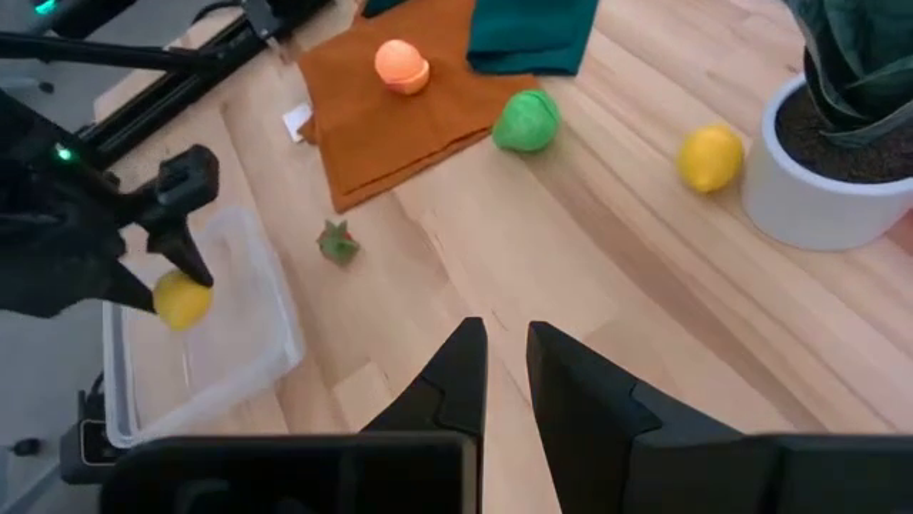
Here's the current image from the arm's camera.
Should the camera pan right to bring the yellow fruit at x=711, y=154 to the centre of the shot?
yes

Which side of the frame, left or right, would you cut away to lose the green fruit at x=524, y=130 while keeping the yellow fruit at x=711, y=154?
left

